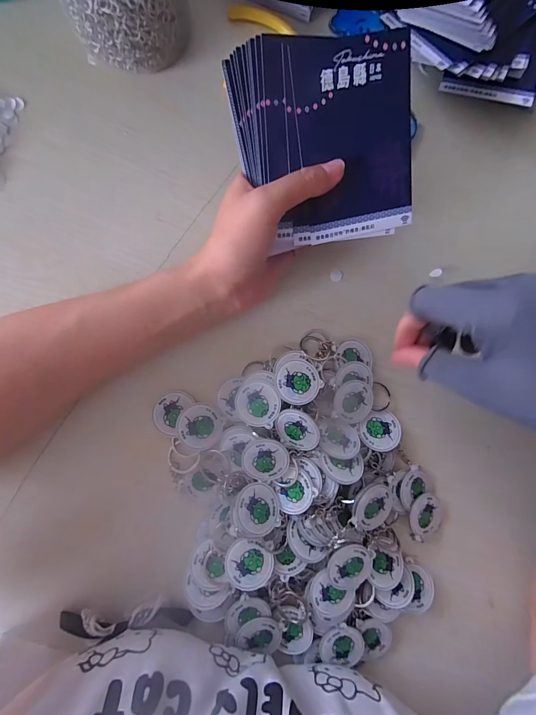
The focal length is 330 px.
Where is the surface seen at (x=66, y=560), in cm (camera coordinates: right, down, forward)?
(-14.5, 14.6, 24.1)

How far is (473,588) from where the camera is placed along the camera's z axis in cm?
28.1

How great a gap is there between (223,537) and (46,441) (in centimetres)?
14.4

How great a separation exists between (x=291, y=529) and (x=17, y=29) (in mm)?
421

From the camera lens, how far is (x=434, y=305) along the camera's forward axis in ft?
0.625

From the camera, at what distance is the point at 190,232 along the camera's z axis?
254 mm

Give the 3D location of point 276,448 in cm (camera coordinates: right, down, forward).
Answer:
(0.6, 6.4, 23.6)

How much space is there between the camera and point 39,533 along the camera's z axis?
0.784 feet

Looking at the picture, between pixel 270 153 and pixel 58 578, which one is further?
pixel 58 578

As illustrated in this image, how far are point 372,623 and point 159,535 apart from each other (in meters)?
0.176

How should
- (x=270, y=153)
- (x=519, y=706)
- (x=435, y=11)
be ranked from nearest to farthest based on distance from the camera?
(x=270, y=153)
(x=519, y=706)
(x=435, y=11)

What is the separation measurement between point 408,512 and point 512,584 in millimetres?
117

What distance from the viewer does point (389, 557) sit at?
10.01 inches

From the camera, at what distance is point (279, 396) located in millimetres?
243

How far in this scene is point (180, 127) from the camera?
254mm

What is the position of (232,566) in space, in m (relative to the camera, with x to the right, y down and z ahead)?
(-0.025, 0.144, 0.232)

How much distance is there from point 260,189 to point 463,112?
23.1 cm

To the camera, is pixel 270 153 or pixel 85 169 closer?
pixel 270 153

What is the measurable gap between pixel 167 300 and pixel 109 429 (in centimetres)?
11.0

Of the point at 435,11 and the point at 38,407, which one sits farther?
the point at 435,11

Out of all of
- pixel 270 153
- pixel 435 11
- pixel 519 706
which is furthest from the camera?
pixel 435 11

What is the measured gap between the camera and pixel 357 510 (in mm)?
236

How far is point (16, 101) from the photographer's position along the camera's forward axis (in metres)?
0.238
